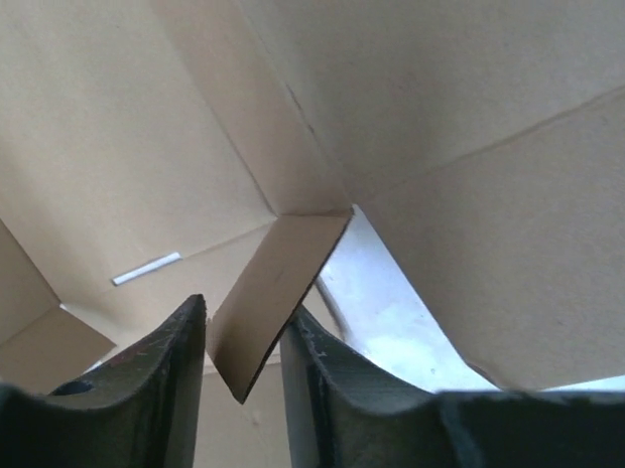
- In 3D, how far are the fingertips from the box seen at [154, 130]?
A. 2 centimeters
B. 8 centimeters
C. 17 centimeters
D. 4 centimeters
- B
